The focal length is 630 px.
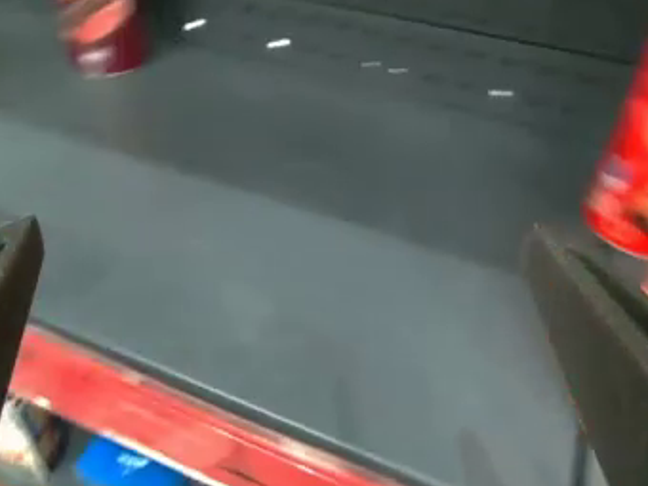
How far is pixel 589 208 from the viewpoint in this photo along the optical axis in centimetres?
39.6

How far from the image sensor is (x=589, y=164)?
42.2 centimetres

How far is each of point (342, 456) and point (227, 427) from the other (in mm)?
54

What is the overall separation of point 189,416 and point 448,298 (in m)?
0.15

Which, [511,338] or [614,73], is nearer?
[511,338]

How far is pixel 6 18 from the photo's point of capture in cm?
52.6

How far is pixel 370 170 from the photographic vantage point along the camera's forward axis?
0.41 meters

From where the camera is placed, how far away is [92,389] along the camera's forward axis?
0.30 meters

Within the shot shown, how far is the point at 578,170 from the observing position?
41.9 centimetres

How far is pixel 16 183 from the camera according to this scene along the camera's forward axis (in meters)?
0.38

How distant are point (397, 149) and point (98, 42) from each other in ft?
0.78

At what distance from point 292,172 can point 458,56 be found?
164 millimetres

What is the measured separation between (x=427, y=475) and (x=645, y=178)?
0.20 m

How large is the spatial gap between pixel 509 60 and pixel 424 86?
0.06m

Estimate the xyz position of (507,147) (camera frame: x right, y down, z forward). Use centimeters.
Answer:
(11.9, -6.3, 43.1)

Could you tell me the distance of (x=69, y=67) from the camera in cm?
47.7

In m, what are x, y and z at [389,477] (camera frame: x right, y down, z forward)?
(0.028, 0.102, 0.273)

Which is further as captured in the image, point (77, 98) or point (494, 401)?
point (77, 98)

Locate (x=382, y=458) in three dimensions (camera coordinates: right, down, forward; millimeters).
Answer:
(24, 94, 276)

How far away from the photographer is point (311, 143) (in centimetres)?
42.6

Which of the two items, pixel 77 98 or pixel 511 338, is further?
pixel 77 98
